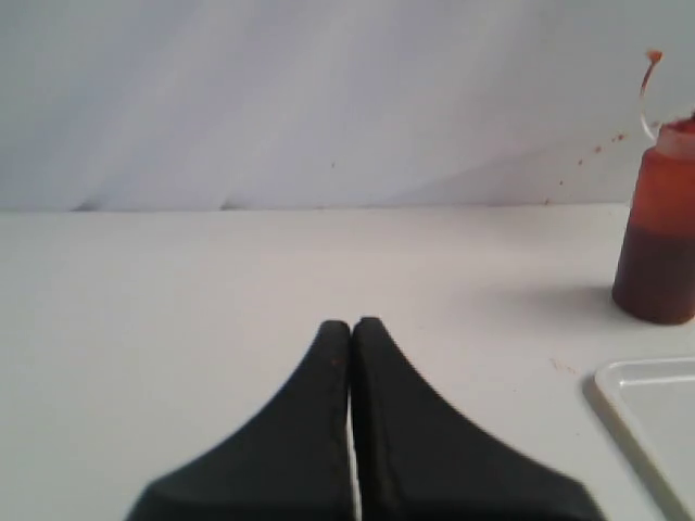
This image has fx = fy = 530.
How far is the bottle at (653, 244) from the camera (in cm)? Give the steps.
Actual size ≈ 15.2 cm
Endpoints: (653, 145), (653, 322)
Apparent size = 322 - 145 = 177 px
Distance = focal length * actual size / apparent size = 530 * 15.2 / 177 = 45.5 cm
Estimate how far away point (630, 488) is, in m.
0.32
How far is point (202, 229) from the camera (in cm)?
65.5
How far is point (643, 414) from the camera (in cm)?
37.3
